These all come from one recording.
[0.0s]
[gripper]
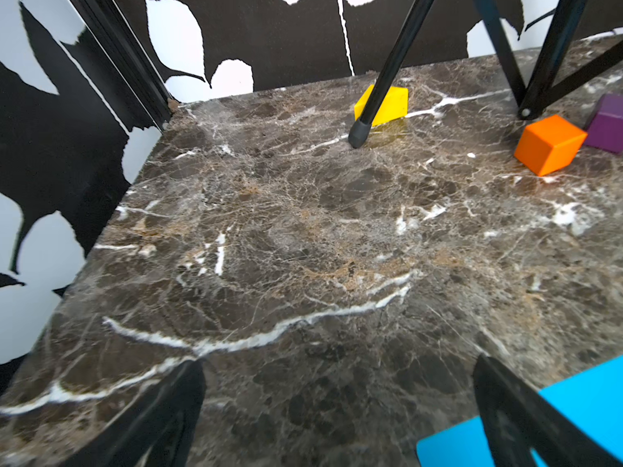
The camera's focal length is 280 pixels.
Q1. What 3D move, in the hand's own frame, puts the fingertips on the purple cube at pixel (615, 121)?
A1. Right by 21.9 cm, up by 5.1 cm, forward by 15.8 cm.

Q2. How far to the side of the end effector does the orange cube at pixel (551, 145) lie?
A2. Right by 16.2 cm.

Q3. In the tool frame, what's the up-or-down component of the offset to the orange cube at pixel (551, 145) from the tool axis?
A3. Up by 3.8 cm.

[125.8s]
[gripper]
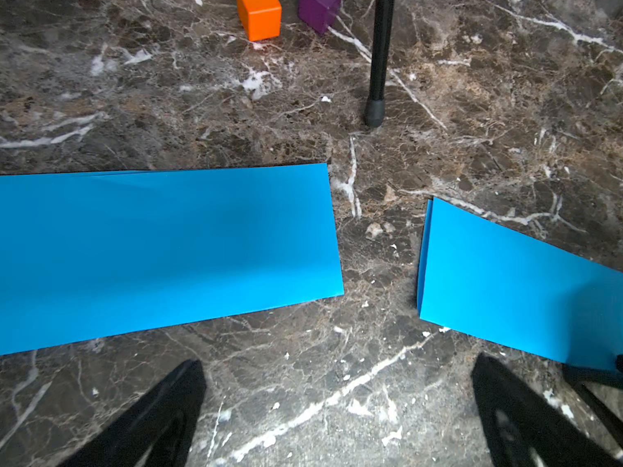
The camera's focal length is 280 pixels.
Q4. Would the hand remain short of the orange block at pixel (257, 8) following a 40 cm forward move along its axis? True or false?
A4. False.

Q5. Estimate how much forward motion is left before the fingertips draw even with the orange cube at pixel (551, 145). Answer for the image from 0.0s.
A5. Approx. 14.2 cm.

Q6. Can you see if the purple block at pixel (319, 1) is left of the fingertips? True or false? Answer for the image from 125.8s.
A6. True.

